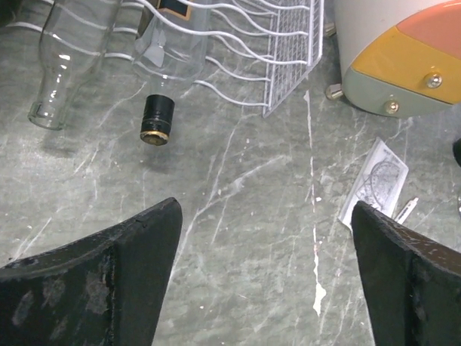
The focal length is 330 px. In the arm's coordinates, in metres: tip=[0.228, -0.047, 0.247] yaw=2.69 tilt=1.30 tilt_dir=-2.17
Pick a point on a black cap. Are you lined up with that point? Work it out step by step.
Black cap: at (161, 104)
Spot straight below the gripper: (167, 256)
Error right in the picture ~ -0.036 m
Error up in the picture ~ 0.144 m
Picture right, in the arm's axes = (cos(yaw), sin(yaw)) = (cos(2.69), sin(2.69)) = (-0.900, 0.436)
Picture up, in the arm's axes = (-sin(yaw), cos(yaw)) = (-0.436, -0.900)
Move = error right * picture right + error up * picture up = -0.036 * (-0.900, 0.436) + 0.144 * (-0.436, -0.900) = (-0.030, -0.145) m
New position = tip + move = (0.228, -0.047) + (-0.030, -0.145) = (0.198, -0.192) m
Distance to move = sqrt((-0.030)**2 + (-0.145)**2) = 0.148 m
Lined up (within 0.02 m)? 0.148 >= 0.02, so no
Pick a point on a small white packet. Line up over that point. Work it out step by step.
Small white packet: at (380, 179)
Spot straight below the gripper: (167, 256)
Error right in the picture ~ 0.317 m
Error up in the picture ~ 0.140 m
Picture right, in the arm's axes = (cos(yaw), sin(yaw)) = (cos(2.69), sin(2.69)) = (-0.900, 0.436)
Picture up, in the arm's axes = (-sin(yaw), cos(yaw)) = (-0.436, -0.900)
Move = error right * picture right + error up * picture up = 0.317 * (-0.900, 0.436) + 0.140 * (-0.436, -0.900) = (-0.346, 0.012) m
New position = tip + move = (0.228, -0.047) + (-0.346, 0.012) = (-0.118, -0.035) m
Distance to move = sqrt((-0.346)**2 + 0.012**2) = 0.346 m
Lined up to begin with (within 0.02 m)? 0.346 >= 0.02, so no
